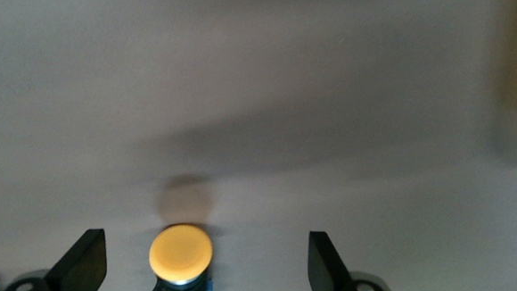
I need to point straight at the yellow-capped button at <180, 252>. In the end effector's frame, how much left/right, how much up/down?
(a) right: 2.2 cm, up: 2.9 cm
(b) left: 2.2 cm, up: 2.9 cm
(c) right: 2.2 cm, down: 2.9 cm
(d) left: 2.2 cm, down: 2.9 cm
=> d
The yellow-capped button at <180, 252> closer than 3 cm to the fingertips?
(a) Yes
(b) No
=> b
